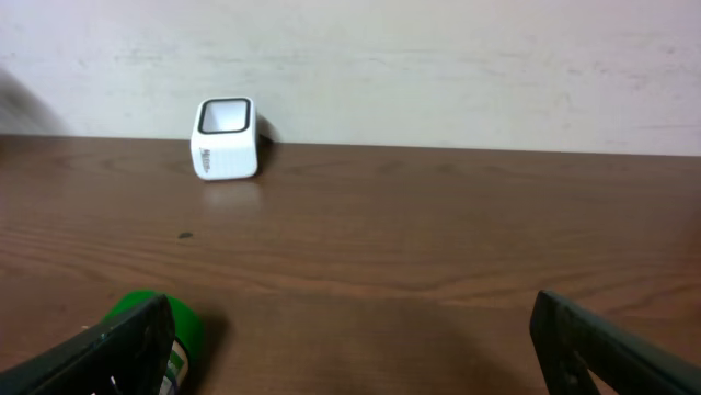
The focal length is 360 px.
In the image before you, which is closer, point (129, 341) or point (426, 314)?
point (129, 341)

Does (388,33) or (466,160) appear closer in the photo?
(388,33)

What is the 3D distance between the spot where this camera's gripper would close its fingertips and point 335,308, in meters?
0.223

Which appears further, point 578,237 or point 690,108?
point 690,108

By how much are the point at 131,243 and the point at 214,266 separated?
0.361 feet

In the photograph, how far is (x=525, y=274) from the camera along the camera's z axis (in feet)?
1.115

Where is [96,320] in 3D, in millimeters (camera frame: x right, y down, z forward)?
(-212, 106, 299)

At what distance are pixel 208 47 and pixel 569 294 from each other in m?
0.578

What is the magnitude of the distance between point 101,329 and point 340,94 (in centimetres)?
53.6

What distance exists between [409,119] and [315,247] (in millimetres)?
302

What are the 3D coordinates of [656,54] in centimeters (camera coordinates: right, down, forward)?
(43.5, -19.9, 49.5)

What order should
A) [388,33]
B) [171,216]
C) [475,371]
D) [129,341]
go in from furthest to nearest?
[388,33], [171,216], [475,371], [129,341]

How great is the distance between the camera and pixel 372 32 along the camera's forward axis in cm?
52.0

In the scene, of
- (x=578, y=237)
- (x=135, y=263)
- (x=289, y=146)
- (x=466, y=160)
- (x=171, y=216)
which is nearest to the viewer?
(x=135, y=263)

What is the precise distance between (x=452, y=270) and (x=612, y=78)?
41.4 centimetres

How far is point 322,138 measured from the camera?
615mm

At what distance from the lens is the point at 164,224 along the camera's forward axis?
418 mm

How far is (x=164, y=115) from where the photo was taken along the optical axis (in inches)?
24.55

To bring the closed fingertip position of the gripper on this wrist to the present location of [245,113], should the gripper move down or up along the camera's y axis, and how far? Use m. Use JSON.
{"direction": "up", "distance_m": 0.156}

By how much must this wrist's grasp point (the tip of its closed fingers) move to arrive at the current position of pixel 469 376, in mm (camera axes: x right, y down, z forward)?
(88, 95, 158)

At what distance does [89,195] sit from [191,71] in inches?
9.64

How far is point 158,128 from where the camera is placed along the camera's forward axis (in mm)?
639

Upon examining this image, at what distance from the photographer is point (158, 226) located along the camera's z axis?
0.414 metres

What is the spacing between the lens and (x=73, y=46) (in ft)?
1.895

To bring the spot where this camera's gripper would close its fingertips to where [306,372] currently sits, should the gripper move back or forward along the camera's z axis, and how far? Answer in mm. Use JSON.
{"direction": "forward", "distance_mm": 163}

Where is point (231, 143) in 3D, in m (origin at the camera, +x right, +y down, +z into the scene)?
(-0.156, -0.071, 0.480)

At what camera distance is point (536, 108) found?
55.0 centimetres
